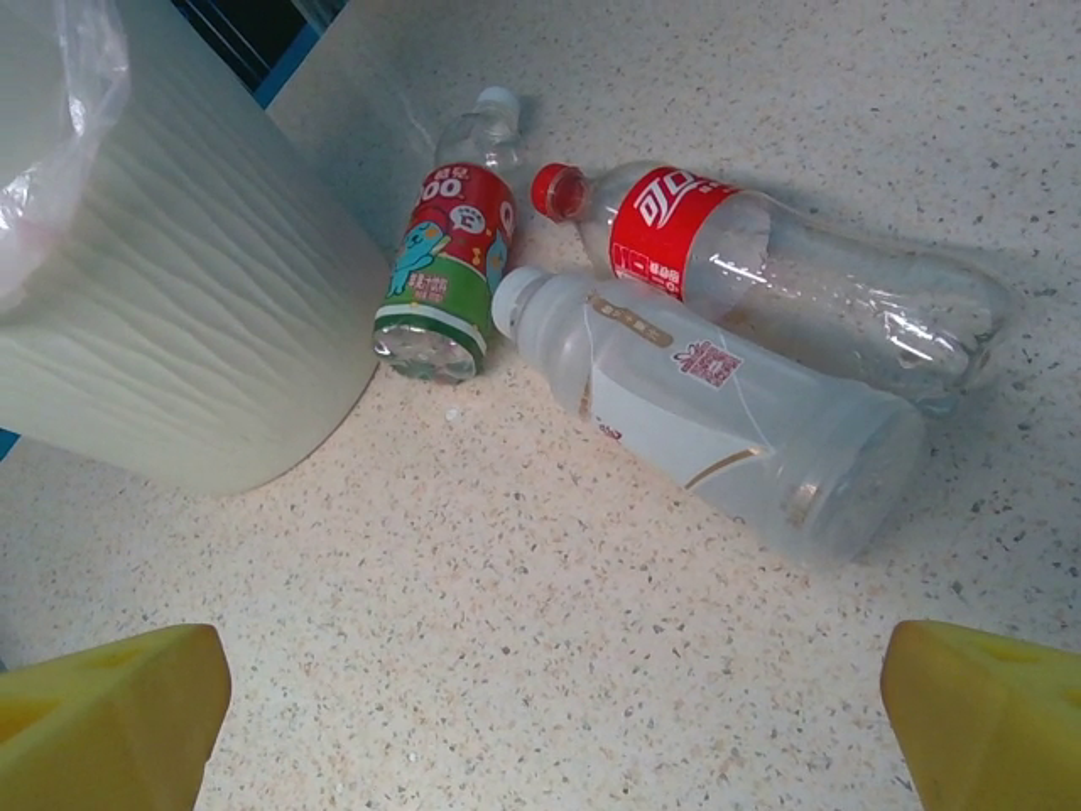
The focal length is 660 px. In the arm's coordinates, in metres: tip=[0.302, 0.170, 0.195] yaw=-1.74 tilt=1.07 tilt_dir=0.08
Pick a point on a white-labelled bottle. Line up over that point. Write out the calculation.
White-labelled bottle: at (804, 455)
Going straight down, the gripper lands at: (765, 755)
Error right in the picture ≈ 0.037 m
Error up in the picture ≈ 0.080 m
Picture right, in the arm's axes = (cos(yaw), sin(yaw)) = (cos(-1.74), sin(-1.74)) = (-0.168, -0.986)
Picture up, in the arm's axes = (-sin(yaw), cos(yaw)) = (0.986, -0.168)
Move = error right × picture right + error up × picture up = 0.037 × (-0.168, -0.986) + 0.080 × (0.986, -0.168) = (0.073, -0.050) m
Goal = tip + move = (0.302, 0.170) + (0.073, -0.050) = (0.375, 0.120) m
Distance to move = √(0.073² + (-0.050)²) = 0.088 m
Lined up before the move (within 0.02 m)? 0.088 ≥ 0.02, so no
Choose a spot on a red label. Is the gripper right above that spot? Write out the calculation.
Red label: at (669, 203)
Going straight down, the gripper lands at: (765, 755)
Error right in the picture ≈ 0.007 m, after correcting for the viewing angle (in raw pixels, the point is left of the landing spot)
Error up in the picture ≈ 0.212 m
Picture right, in the arm's axes = (cos(yaw), sin(yaw)) = (cos(-1.74), sin(-1.74)) = (-0.168, -0.986)
Picture up, in the arm's axes = (-sin(yaw), cos(yaw)) = (0.986, -0.168)
Move = error right × picture right + error up × picture up = 0.007 × (-0.168, -0.986) + 0.212 × (0.986, -0.168) = (0.208, -0.043) m
Goal = tip + move = (0.302, 0.170) + (0.208, -0.043) = (0.510, 0.127) m
Distance to move = √(0.208² + (-0.043)²) = 0.212 m
Lined up (within 0.02 m)? 0.212 ≥ 0.02, so no
